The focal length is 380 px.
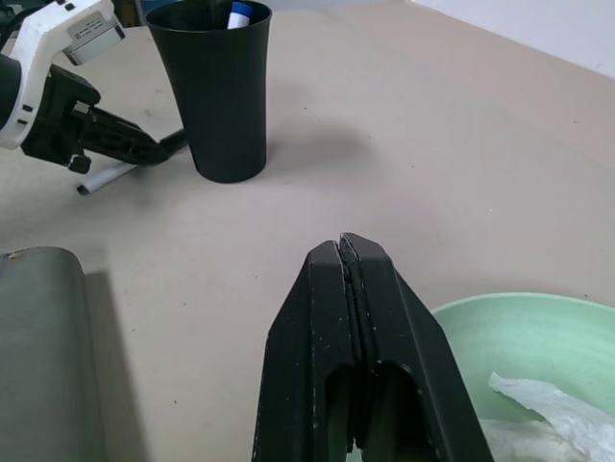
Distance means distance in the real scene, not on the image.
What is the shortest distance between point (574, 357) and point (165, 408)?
182 millimetres

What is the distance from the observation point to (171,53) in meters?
0.21

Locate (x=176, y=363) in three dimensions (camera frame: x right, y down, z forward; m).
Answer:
(-0.060, 0.062, 0.179)

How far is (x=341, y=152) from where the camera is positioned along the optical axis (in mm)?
306

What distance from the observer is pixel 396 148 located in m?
0.31

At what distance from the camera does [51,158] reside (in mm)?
233

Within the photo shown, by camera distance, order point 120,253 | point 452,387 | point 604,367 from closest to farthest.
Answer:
point 452,387 → point 604,367 → point 120,253

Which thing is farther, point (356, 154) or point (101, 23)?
point (356, 154)

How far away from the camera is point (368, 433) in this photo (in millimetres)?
61

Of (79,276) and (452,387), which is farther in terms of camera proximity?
(79,276)

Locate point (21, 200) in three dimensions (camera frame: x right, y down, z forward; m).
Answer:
(-0.204, -0.023, 0.270)

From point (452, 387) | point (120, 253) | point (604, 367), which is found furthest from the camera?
point (120, 253)

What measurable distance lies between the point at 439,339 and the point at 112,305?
19.1 centimetres

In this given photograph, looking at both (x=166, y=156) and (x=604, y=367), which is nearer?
(x=604, y=367)

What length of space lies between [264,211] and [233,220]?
2.2 cm

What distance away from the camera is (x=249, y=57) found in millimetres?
219

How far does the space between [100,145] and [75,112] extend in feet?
0.09

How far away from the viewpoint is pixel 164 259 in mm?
229

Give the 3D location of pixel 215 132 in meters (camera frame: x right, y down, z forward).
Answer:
(-0.057, -0.066, 0.248)

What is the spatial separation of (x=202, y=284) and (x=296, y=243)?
2.43 inches

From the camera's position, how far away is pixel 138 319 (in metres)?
0.20

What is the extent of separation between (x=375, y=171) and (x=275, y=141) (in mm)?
91

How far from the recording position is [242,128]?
0.827 ft
